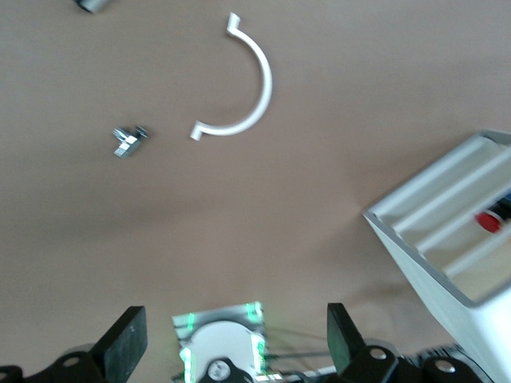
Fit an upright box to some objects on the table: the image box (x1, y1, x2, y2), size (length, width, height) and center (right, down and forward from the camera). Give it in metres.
silver metal fitting: [113, 126, 148, 158]; [0.050, 0.046, 0.020]; [-0.200, -0.080, 0.500] m

